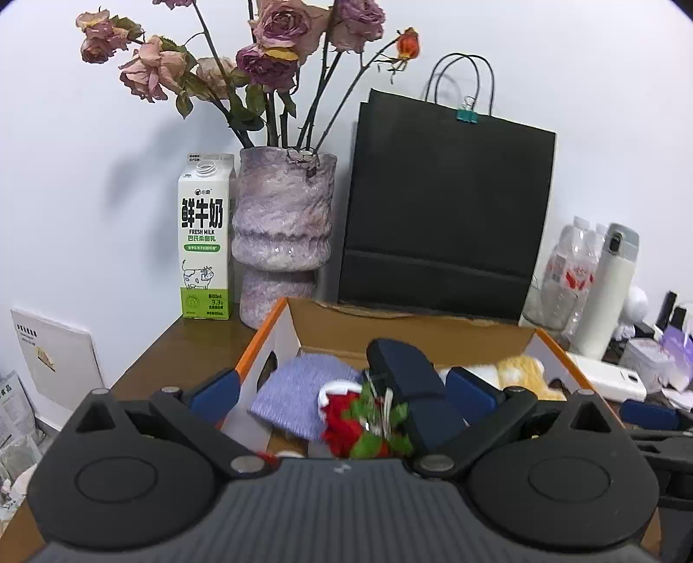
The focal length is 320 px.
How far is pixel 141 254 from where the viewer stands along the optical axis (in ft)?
1.712

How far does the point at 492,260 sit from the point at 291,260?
0.827ft

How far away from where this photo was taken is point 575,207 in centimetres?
45.6

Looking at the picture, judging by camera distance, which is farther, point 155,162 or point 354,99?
point 155,162

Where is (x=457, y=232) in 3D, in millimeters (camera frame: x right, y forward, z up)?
(142, 380, 71)

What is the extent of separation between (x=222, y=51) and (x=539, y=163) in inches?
19.72

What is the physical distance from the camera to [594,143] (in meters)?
0.410

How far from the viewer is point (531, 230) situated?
359 millimetres

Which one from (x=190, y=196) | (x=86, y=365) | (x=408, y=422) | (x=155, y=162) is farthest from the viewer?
(x=86, y=365)

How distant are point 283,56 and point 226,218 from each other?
226 millimetres

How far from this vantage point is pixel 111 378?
638 mm

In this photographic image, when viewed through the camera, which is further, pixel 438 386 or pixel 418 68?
pixel 418 68

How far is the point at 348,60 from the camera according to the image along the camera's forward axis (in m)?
0.398

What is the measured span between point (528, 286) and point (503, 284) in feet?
0.120

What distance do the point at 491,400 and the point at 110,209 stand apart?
66.6 centimetres

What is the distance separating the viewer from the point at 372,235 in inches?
15.07

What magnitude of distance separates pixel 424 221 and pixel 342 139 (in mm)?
185

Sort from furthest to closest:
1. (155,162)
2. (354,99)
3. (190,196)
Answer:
(155,162)
(354,99)
(190,196)

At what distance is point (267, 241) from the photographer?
37.1cm

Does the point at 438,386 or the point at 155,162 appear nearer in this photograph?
the point at 438,386

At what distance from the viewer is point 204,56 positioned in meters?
0.388

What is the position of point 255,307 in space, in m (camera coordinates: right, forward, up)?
(-0.117, 0.420, -0.023)

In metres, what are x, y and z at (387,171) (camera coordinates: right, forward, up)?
(0.052, 0.361, 0.140)
